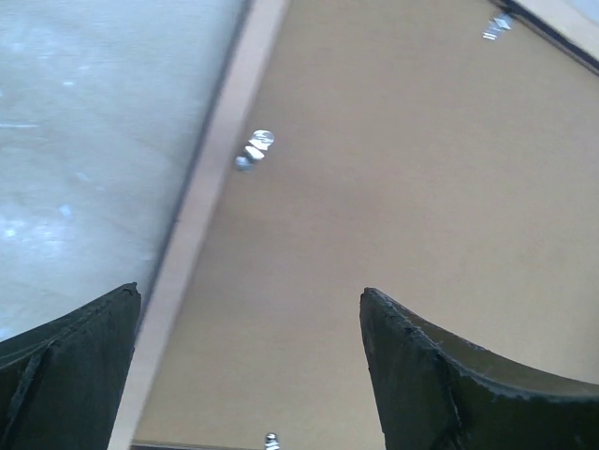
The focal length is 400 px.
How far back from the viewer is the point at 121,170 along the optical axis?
191 mm

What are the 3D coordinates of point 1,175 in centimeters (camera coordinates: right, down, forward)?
(-13.7, -2.3, 17.4)

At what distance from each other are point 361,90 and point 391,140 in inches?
1.36

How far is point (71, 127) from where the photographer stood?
0.178m

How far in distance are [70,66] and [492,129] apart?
239mm

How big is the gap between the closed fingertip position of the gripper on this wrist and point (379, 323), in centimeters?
4.8

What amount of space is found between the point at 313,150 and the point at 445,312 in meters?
0.156

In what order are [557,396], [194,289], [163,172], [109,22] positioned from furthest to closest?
[194,289] > [163,172] > [109,22] > [557,396]

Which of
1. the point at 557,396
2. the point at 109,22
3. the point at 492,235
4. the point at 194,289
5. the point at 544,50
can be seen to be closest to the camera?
the point at 557,396

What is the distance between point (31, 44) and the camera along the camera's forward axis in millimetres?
164

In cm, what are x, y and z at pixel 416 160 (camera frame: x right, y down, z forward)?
(7.0, -3.8, 24.6)

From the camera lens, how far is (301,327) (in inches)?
9.98

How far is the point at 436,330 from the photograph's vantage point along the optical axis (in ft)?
0.341

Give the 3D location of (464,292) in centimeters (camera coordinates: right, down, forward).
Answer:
(11.6, 4.8, 29.2)

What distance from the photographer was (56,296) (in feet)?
0.648

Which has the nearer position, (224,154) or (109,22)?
(109,22)

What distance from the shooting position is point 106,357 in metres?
0.111

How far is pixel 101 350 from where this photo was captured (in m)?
0.107

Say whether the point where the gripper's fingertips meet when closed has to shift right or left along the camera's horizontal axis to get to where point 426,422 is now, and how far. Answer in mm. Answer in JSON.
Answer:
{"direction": "right", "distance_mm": 46}

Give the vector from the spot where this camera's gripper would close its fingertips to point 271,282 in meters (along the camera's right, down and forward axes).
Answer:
(0.002, 0.008, 0.090)

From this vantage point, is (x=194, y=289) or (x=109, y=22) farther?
(x=194, y=289)

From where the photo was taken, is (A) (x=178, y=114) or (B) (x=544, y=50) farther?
(B) (x=544, y=50)

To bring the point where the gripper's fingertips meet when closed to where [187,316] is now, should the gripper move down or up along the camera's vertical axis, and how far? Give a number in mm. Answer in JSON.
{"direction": "down", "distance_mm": 26}

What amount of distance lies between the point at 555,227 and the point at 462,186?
0.095m

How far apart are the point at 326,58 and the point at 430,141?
0.082 meters

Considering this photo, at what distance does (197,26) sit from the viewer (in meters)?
0.184

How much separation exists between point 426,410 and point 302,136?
0.158 meters
